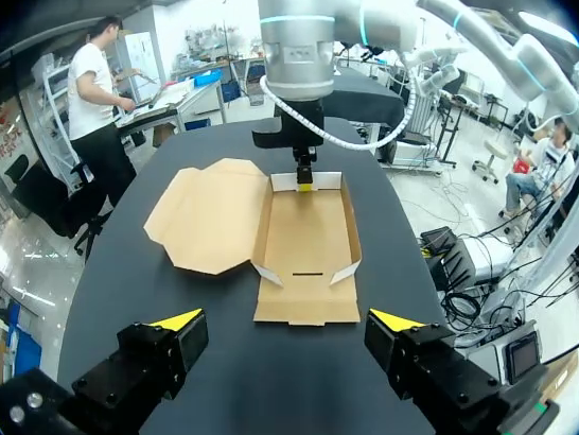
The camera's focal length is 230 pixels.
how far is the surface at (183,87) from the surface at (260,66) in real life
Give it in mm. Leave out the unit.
2691

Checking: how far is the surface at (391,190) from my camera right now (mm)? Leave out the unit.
455

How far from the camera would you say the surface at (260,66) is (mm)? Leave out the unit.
3394

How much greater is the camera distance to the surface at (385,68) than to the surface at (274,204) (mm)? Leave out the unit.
2384

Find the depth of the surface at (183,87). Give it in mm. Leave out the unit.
1383

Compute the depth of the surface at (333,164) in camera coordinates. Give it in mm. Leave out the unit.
526

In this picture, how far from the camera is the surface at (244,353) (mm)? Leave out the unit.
244

